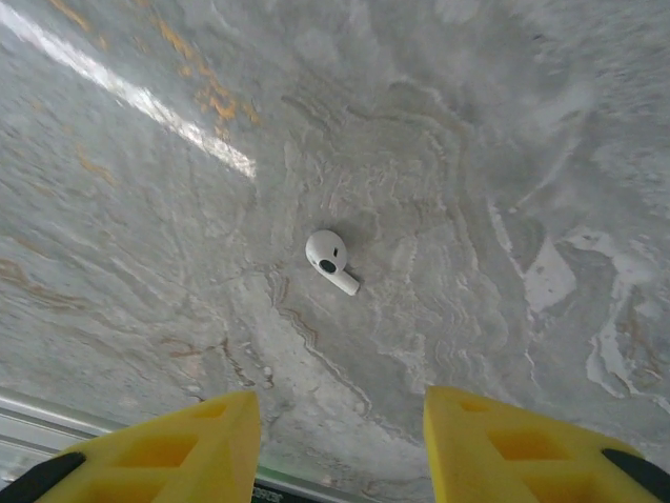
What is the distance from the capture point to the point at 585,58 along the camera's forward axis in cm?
11.2

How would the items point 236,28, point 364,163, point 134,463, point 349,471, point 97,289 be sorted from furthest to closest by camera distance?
point 349,471 → point 97,289 → point 364,163 → point 236,28 → point 134,463

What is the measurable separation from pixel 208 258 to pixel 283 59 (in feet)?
0.254

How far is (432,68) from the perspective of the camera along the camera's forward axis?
0.114 m

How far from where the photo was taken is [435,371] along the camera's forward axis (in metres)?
0.199

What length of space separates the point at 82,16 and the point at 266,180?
0.065m

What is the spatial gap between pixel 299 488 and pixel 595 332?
0.209 m

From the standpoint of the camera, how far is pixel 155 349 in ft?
0.620

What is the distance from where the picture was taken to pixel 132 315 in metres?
0.174

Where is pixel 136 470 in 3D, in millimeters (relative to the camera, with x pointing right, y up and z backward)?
(-29, -32, -60)

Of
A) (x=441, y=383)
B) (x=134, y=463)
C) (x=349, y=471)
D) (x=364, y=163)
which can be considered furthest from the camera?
(x=349, y=471)

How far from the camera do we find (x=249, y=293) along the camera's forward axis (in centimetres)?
16.7

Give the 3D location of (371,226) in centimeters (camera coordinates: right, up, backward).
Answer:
(1.3, 0.9, -14.7)

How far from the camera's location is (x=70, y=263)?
15.7cm

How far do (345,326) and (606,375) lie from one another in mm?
135

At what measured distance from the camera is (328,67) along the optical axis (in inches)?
4.49

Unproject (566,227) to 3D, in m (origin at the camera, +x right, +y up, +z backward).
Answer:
(0.083, 0.009, -0.146)

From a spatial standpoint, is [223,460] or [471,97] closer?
[223,460]

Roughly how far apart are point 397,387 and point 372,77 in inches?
5.92

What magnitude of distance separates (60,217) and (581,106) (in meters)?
0.175

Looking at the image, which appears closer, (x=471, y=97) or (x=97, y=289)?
(x=471, y=97)

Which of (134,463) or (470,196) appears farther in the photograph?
(470,196)

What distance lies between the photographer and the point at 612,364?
19.5 cm
